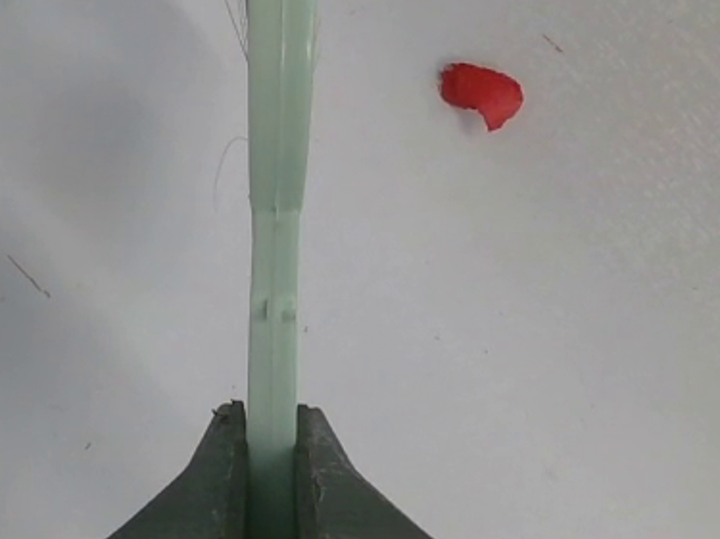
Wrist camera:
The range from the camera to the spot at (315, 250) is 0.316 m.
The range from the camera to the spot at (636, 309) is 0.323 m.
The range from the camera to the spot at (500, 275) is 0.320 m.
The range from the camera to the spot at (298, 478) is 0.101 m.
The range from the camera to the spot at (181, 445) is 0.325 m.
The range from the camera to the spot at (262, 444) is 0.113 m.
